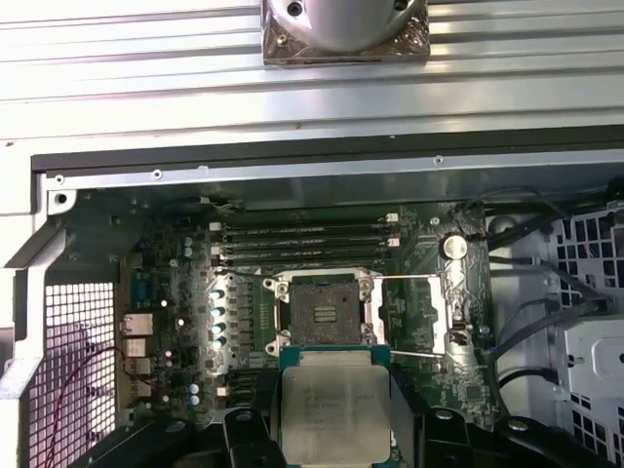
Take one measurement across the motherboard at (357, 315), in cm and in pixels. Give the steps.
Actual size ≈ 29.9 cm
Endpoints: (125, 315), (491, 315)
Size in the image = 491 - 125 = 366 px
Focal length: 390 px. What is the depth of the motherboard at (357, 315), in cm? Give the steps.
Distance from the camera = focal length × actual size / size in the image = 390 × 29.9 / 366 = 31.9 cm
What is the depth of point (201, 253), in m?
0.336
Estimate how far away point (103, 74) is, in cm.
37.3
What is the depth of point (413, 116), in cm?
36.5
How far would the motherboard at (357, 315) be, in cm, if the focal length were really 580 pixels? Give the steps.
Distance from the camera = focal length × actual size / size in the image = 580 × 29.9 / 366 = 47.4 cm
